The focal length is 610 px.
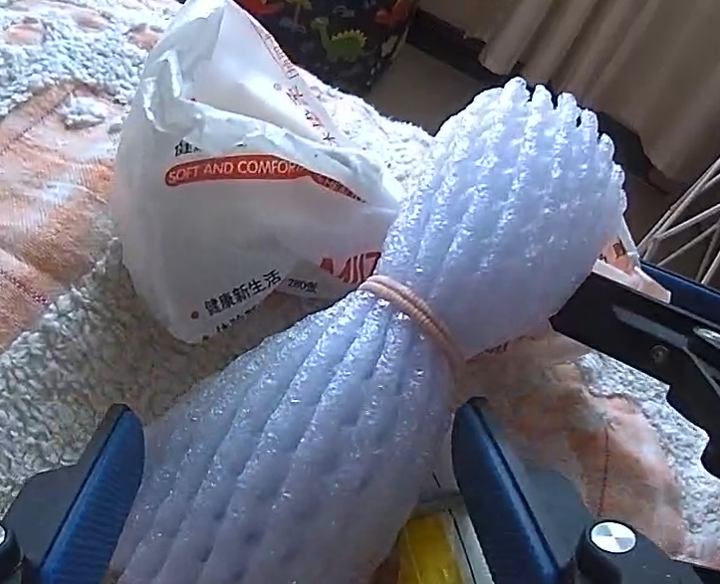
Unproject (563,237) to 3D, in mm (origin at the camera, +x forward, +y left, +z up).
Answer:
(126, -44, 11)

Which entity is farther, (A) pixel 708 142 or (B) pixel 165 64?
(A) pixel 708 142

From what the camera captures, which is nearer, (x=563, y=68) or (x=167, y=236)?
(x=167, y=236)

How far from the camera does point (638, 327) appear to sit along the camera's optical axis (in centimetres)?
14.1

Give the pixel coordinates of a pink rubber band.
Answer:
(416, 315)

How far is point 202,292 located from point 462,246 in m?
0.058

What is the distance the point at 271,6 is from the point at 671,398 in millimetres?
988

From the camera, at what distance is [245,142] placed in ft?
0.408

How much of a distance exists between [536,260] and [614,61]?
1252mm

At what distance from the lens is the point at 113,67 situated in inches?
7.71

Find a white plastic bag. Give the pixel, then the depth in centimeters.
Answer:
(232,176), 12.5 centimeters

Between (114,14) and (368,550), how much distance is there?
0.734ft

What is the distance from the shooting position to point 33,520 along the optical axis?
7.4 centimetres

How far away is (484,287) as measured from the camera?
11.8 centimetres

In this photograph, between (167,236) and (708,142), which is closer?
(167,236)

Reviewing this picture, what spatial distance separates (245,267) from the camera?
0.133 m

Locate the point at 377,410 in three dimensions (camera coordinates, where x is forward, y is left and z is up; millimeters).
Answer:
(105, -3, -20)

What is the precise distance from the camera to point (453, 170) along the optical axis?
12.8cm

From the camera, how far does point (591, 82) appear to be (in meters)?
1.211
